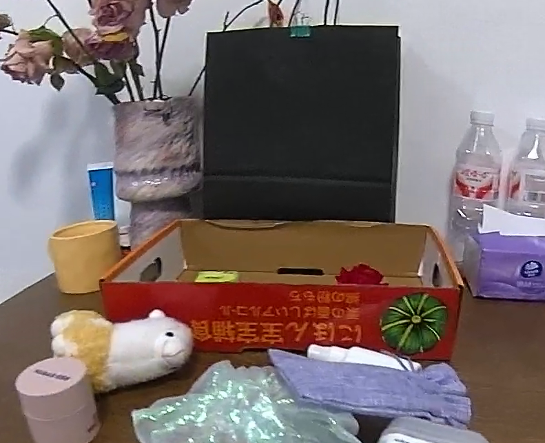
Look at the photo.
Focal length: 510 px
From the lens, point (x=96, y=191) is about 785 millimeters away.
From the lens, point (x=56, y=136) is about 905 millimeters away.
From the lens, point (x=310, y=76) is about 628 millimeters away.
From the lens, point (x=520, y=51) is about 645 millimeters away.
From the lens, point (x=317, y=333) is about 438 millimeters away.
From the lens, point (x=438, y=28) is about 676 millimeters away.
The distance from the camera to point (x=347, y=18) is 712 millimeters.
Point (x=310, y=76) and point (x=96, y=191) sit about 379 millimeters from each other.
